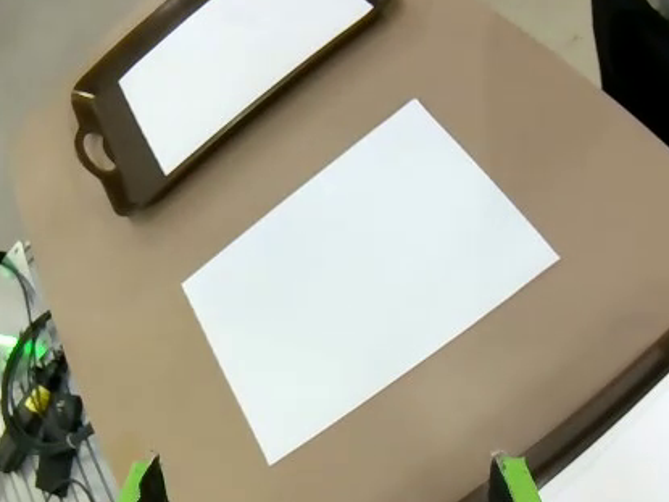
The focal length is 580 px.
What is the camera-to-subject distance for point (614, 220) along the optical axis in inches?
17.08

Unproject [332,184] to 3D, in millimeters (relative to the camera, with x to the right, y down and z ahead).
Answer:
(-1, -62, 546)

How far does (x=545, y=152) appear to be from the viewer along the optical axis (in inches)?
18.79

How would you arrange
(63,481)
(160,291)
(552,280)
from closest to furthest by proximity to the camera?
(552,280) → (160,291) → (63,481)

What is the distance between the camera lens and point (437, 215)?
19.47 inches

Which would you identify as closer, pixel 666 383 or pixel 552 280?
pixel 666 383

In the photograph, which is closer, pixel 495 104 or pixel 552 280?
pixel 552 280

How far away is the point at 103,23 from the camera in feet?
8.155

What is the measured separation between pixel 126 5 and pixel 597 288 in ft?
8.696

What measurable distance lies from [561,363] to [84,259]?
0.532 m

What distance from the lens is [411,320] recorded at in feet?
1.542

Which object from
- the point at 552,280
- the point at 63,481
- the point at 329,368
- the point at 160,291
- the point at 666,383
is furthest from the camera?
the point at 63,481

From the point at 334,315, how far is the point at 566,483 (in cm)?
23.7

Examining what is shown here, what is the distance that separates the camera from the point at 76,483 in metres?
0.705

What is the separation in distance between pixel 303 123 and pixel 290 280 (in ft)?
0.554

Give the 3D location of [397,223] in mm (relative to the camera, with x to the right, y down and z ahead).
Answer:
(55, -24, 506)

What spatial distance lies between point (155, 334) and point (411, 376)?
10.61 inches

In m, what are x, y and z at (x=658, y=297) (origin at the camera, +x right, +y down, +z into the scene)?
(0.249, 0.032, 0.399)

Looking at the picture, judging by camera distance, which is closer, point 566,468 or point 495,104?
point 566,468

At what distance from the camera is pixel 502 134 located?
1.638 feet

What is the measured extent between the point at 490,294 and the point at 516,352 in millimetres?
52

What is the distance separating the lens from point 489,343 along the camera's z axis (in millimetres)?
439

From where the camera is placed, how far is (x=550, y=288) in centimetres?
43.6
